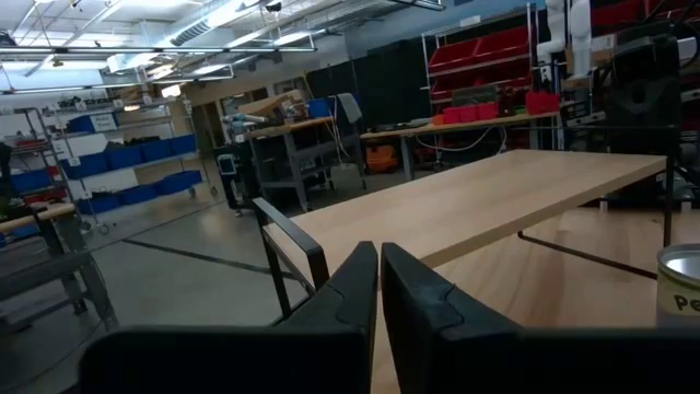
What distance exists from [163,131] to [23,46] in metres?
1.607

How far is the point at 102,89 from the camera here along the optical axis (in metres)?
4.401

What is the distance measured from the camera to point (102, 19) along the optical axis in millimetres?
4034

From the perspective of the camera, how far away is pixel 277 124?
371.4 centimetres

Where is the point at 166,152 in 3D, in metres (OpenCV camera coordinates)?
(-2.478, -0.632, 4.701)

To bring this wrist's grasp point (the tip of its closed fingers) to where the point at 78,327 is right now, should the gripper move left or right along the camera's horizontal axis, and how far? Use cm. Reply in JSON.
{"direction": "left", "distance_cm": 177.6}

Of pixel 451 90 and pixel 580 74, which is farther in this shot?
pixel 451 90

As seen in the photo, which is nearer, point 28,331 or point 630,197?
point 630,197

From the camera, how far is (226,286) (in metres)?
2.610

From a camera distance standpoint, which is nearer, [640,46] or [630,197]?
[640,46]

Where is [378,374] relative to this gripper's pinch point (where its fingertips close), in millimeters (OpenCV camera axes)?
(16, 154, 239)

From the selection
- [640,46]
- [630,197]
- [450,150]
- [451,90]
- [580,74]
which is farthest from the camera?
[451,90]

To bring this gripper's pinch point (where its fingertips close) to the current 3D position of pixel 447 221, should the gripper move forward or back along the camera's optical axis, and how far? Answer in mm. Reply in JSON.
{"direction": "forward", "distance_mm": 200}

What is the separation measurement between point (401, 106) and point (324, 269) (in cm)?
416.3

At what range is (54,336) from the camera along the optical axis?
7.220ft

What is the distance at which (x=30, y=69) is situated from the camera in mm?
4084

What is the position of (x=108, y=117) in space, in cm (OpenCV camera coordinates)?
(-308.4, -104.3, 443.7)

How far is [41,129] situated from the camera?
403.1 centimetres

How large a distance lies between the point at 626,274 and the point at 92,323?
111.00 inches

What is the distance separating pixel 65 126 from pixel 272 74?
8.663 feet

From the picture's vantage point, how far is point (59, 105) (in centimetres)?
420.6

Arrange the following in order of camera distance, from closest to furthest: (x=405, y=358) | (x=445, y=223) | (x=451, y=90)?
(x=405, y=358) < (x=445, y=223) < (x=451, y=90)

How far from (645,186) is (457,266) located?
358mm

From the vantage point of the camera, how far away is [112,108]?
444.7 centimetres

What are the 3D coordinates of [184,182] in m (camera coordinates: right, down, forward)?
(-2.388, -0.253, 5.012)

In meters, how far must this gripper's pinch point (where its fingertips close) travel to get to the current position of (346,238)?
0.209

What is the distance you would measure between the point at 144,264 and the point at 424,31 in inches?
159.24
